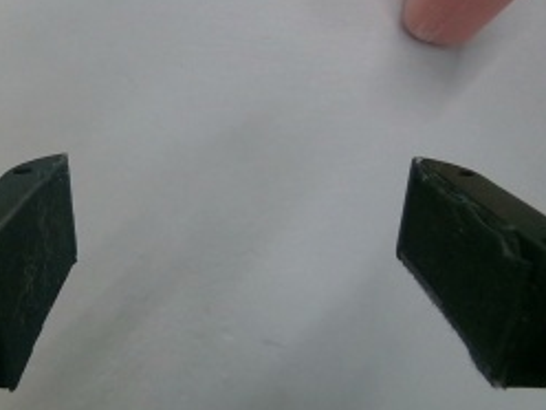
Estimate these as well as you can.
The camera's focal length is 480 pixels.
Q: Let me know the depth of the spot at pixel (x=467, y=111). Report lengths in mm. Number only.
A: 199
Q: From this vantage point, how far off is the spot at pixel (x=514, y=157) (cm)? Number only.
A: 19.8
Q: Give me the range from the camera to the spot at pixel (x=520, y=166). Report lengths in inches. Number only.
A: 7.8
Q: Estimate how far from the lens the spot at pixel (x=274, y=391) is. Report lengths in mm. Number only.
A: 152
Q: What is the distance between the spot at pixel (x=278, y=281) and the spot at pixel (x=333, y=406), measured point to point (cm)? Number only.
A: 4.2
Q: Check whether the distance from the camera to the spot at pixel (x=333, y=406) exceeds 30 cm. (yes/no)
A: no
